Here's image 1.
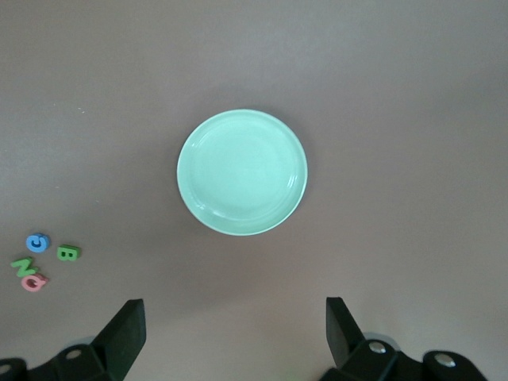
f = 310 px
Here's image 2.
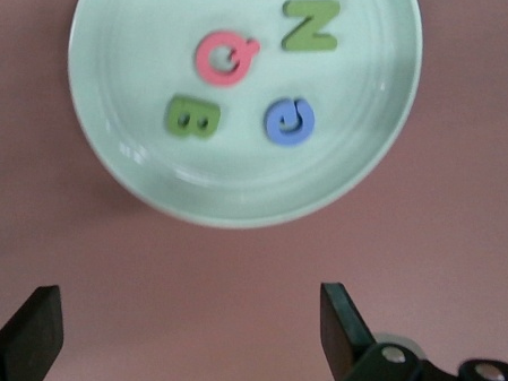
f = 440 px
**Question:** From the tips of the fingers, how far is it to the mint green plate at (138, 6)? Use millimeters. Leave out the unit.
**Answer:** 158

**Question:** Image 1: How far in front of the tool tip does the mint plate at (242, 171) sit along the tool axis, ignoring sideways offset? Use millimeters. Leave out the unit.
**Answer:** 333

